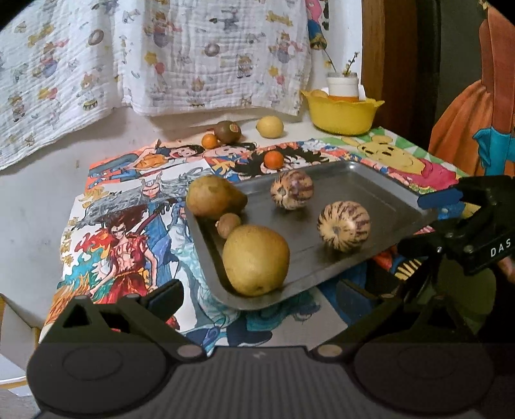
The yellow bowl at (341, 114) lies at a distance from the metal tray at (380, 193) of about 273 millimetres.
The kiwi at (228, 131) lies at a distance from the lemon at (269, 126) of about 99 millimetres.
The real width of the lemon is roughly 66 millimetres.
